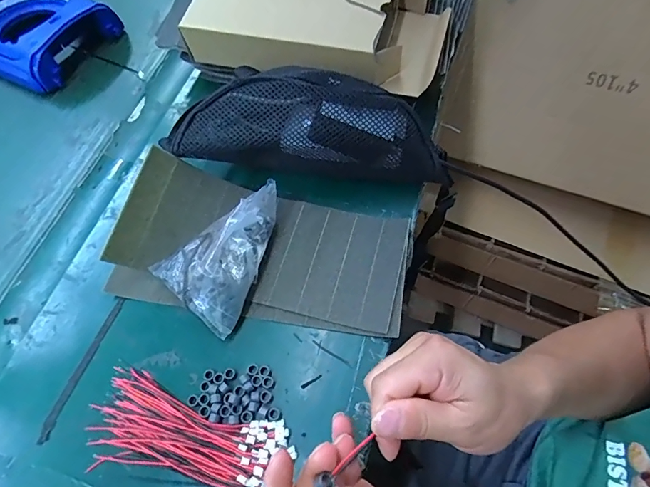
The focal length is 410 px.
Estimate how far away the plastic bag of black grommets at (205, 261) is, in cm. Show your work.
Edge pixels: (152, 274), (275, 183)
Actual span ≈ 15.1 cm
Span in the image = √((275 - 152)² + (274 - 183)²) = 153 px
Distance = focal length · actual span / span in the image = 410 · 15.1 / 153 = 40.5 cm
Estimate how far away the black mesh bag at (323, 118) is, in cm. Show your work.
Edge pixels: (161, 140), (450, 178)
Actual span ≈ 31.5 cm
Span in the image = √((450 - 161)² + (178 - 140)²) = 291 px
Distance = focal length · actual span / span in the image = 410 · 31.5 / 291 = 44.4 cm
